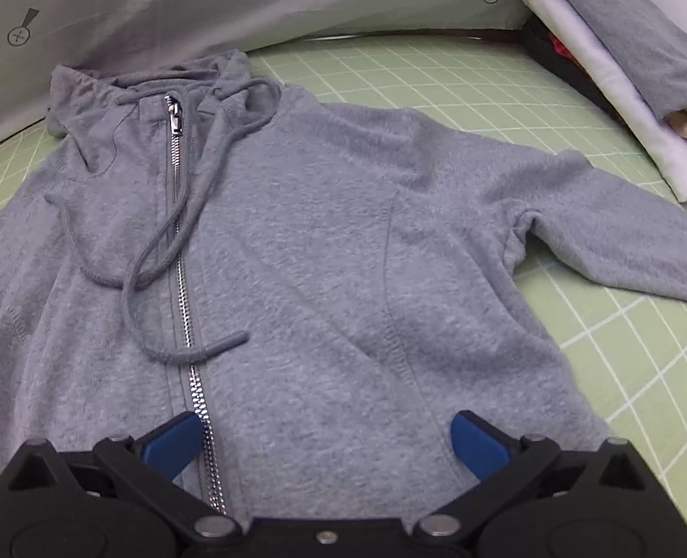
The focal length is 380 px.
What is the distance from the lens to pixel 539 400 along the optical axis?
14.1cm

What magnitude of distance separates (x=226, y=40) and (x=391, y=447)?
432 millimetres

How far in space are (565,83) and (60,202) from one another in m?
0.606

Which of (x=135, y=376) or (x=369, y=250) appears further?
(x=369, y=250)

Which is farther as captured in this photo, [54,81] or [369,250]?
[54,81]

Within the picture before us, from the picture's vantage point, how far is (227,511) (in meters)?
0.116

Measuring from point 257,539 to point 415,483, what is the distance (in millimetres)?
91

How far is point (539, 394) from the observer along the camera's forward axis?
14.2 centimetres

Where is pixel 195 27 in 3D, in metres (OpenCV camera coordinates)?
(-0.158, -0.286, 0.335)

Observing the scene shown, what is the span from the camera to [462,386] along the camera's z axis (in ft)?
0.488

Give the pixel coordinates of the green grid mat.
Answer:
[631, 376]

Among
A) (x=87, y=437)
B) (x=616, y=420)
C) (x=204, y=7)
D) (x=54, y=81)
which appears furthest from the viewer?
(x=204, y=7)

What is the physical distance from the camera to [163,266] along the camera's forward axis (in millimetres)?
184

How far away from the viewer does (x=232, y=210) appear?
21.2 cm

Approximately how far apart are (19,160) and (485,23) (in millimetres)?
622

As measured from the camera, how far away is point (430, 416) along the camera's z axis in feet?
0.466

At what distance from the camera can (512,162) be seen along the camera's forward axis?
23.9cm

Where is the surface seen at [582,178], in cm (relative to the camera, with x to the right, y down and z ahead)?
(19.8, -8.9, 26.6)
